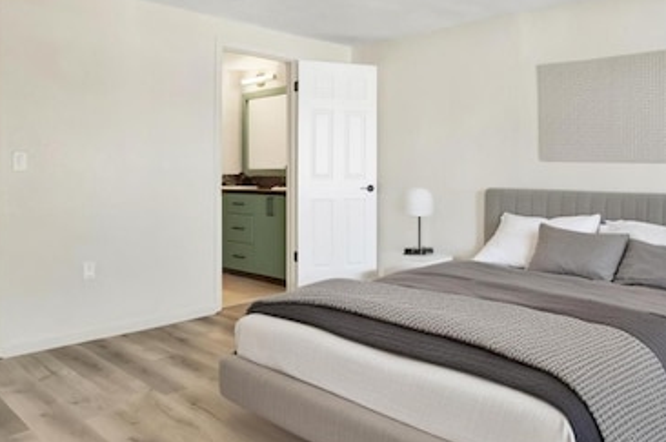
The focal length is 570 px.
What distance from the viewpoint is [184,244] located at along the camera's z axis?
181 inches

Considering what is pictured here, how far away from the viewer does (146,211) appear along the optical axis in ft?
14.4

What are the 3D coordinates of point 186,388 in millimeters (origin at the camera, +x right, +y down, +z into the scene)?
(-767, 887, 3290)

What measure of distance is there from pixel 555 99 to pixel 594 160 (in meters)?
0.54

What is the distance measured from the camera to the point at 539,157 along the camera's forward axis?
4133 millimetres

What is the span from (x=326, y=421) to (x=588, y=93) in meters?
2.89

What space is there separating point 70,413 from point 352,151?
2.93 meters

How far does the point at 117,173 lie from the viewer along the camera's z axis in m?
4.21

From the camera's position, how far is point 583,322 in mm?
2188

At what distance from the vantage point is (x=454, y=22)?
4483 mm

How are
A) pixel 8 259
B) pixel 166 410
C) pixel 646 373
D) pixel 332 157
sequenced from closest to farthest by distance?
pixel 646 373 → pixel 166 410 → pixel 8 259 → pixel 332 157

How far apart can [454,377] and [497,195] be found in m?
2.67

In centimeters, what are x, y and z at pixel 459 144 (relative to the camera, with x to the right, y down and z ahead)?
(108, -65, 468)

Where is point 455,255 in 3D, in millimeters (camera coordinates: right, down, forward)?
(1060, 285, 4787)

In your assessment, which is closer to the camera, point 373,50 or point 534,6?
point 534,6

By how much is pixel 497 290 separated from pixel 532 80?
203 centimetres

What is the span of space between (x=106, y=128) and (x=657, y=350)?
3647mm

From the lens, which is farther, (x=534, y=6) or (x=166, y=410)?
(x=534, y=6)

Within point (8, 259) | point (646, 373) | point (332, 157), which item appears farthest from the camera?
point (332, 157)

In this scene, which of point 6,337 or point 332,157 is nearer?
point 6,337

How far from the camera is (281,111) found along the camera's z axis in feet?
21.7

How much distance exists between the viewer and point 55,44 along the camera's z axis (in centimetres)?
385

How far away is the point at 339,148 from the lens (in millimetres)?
5002
